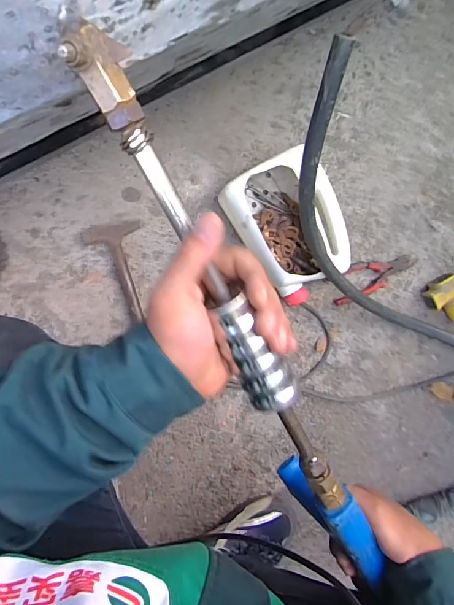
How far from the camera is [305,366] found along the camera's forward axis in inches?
29.42

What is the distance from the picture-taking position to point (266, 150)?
729 millimetres

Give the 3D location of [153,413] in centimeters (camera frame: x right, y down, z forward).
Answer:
(-5.2, 7.7, 28.0)

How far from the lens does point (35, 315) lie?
68.5 centimetres

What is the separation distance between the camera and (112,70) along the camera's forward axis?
0.220m

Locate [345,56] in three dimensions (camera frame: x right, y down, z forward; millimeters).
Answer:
(120, -250, 408)

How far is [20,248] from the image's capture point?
0.686 metres

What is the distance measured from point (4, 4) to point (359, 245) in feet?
2.187

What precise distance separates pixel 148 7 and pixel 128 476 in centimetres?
68.1

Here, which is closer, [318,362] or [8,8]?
[8,8]

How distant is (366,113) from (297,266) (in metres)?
0.328

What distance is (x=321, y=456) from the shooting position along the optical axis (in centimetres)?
36.3

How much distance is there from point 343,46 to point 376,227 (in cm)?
41.8

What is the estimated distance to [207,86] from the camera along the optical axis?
0.740 meters

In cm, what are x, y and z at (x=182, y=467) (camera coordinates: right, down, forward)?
(-7.9, 29.4, 71.4)

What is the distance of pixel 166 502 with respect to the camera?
28.11 inches

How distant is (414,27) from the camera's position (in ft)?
2.550

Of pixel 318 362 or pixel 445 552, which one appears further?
pixel 318 362

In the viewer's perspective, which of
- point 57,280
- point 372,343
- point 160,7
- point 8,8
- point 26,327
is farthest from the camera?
point 372,343

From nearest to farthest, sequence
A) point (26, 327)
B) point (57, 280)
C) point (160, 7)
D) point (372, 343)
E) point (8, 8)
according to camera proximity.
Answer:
point (8, 8), point (160, 7), point (26, 327), point (57, 280), point (372, 343)

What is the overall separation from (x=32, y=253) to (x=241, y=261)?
53.4 centimetres

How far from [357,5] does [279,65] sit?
7.02 inches
